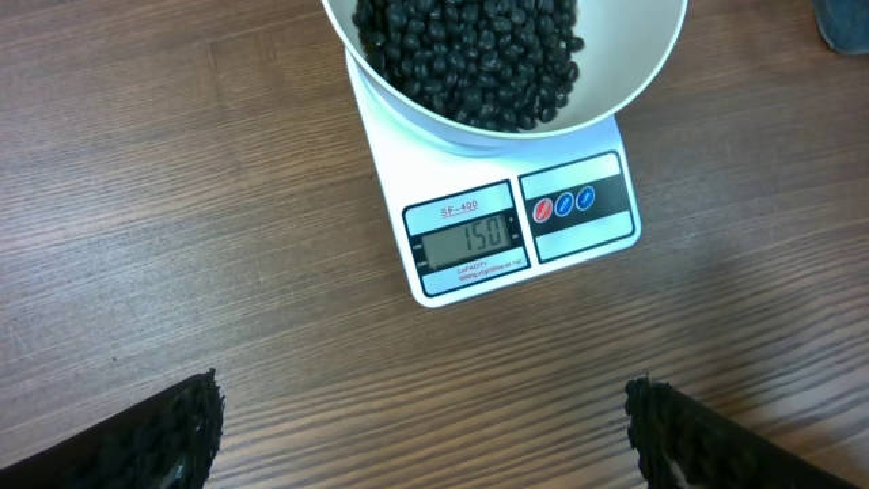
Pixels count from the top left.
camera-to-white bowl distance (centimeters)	22.3
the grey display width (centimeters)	2.0
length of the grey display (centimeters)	5.1
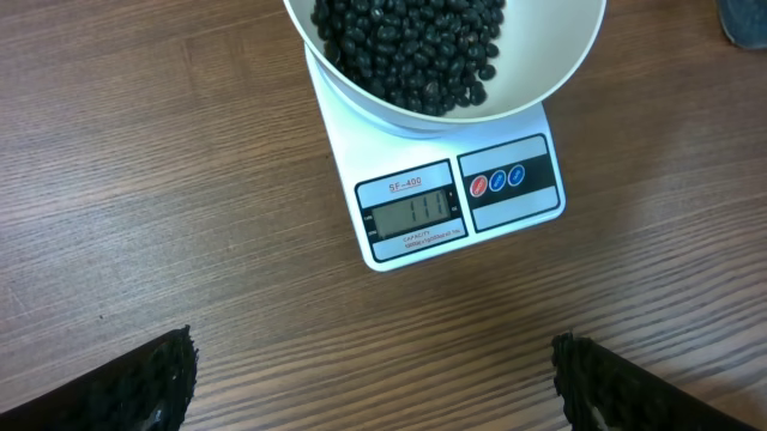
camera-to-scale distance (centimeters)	26.5
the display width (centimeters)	2.0
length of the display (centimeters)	5.1
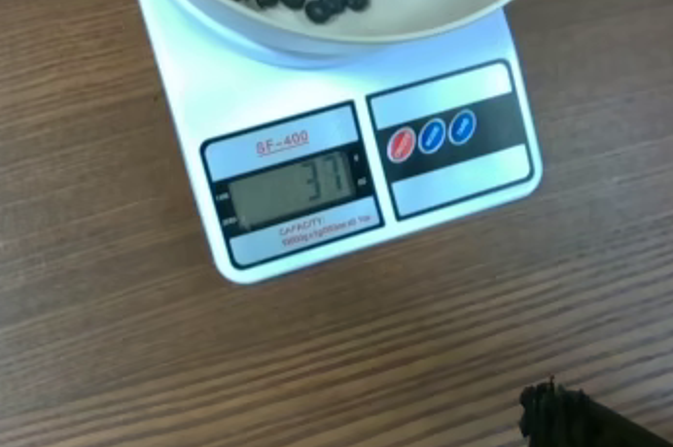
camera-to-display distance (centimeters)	26.3
